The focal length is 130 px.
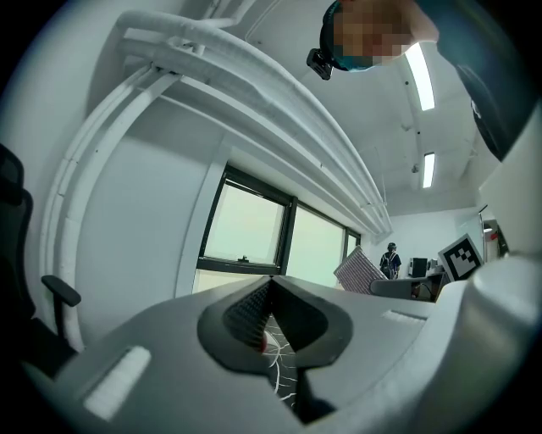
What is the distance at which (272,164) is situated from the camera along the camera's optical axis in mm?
1069

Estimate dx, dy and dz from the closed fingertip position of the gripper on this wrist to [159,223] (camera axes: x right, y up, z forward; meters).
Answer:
(-0.613, 0.004, 0.466)

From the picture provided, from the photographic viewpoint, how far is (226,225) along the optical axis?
1.154m

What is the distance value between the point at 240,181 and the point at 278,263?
958 mm

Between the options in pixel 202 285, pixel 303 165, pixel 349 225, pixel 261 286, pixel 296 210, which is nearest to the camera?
pixel 261 286

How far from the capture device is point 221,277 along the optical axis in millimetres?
1054

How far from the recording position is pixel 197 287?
0.922 m

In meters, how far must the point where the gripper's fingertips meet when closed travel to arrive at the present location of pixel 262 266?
1.254

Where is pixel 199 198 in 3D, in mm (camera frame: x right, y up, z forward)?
(-420, 94, 708)

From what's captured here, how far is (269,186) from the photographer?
1.391 meters

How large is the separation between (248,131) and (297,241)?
1.375m

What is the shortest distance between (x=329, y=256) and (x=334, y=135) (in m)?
1.945

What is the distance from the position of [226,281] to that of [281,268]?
596 millimetres

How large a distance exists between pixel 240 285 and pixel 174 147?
36.08 inches

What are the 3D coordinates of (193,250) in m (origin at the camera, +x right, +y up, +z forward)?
(-0.439, -0.208, 0.660)

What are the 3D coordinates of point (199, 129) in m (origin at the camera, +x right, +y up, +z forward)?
(-0.487, 0.593, 0.726)

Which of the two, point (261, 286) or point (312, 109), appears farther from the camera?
point (312, 109)

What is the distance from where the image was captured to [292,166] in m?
1.225

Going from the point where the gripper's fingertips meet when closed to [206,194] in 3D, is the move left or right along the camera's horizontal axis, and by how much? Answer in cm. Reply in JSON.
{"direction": "left", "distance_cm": 39.7}

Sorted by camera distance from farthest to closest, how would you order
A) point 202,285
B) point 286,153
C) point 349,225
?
point 349,225
point 286,153
point 202,285

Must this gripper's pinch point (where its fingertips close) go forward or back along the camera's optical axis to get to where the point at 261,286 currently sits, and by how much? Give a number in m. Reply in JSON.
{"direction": "back", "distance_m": 0.018}

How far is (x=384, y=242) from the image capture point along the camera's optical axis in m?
3.031

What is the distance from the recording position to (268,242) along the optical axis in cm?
140.8

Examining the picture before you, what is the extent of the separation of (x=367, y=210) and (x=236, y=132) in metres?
2.451

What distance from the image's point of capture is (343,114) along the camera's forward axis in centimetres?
153.6

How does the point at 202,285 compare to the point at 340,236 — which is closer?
the point at 202,285

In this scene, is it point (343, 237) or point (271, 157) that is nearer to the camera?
point (271, 157)
